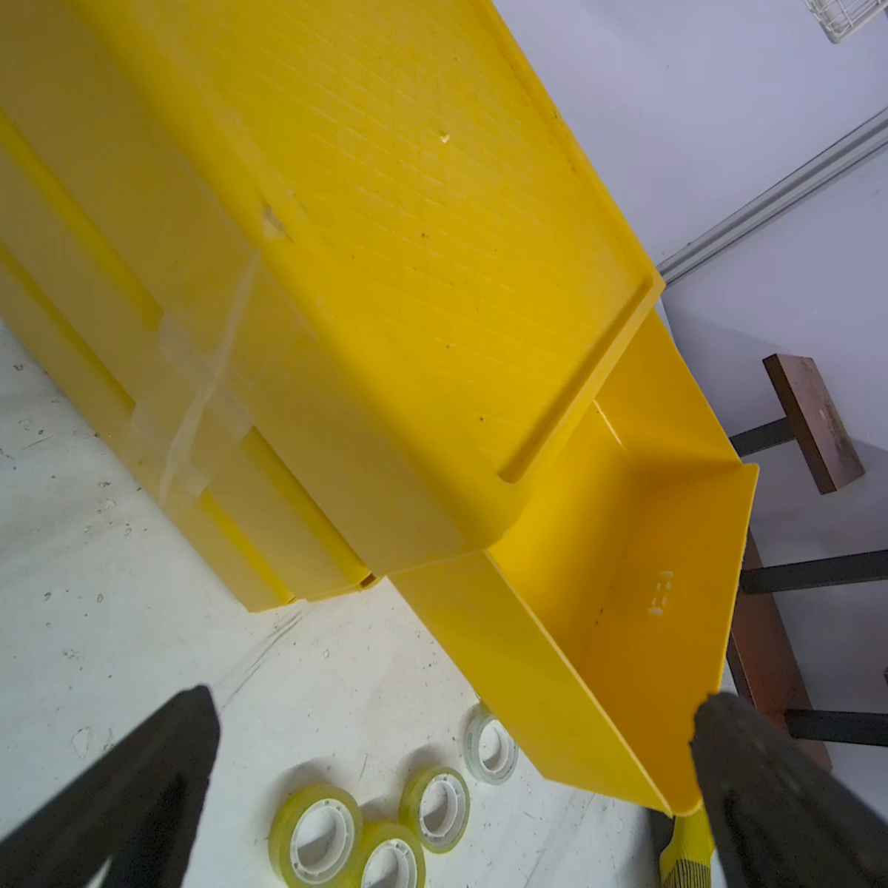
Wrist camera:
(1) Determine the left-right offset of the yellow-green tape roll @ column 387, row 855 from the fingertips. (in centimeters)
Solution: left 4cm
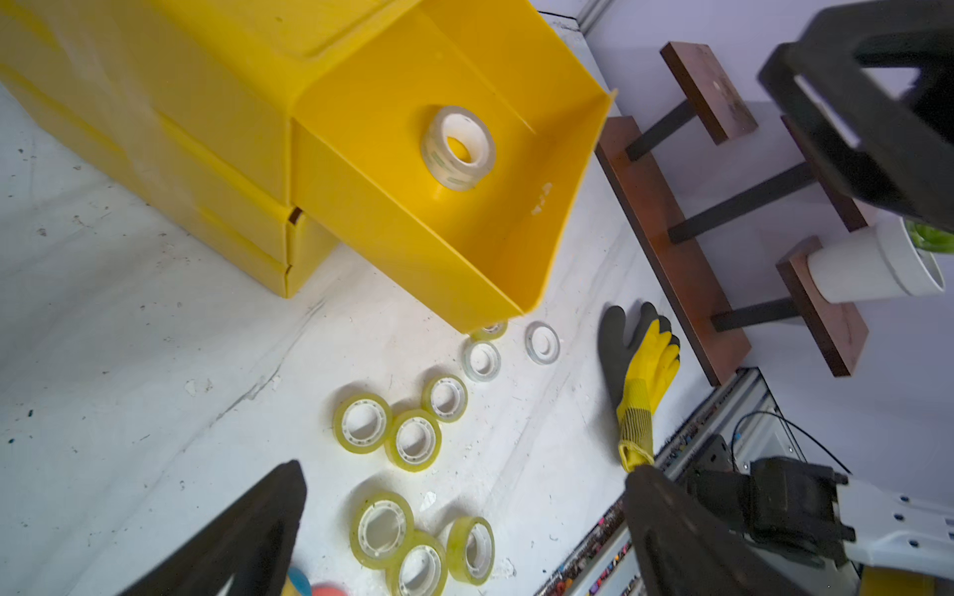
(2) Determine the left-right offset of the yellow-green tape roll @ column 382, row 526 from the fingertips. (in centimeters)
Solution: left 7cm
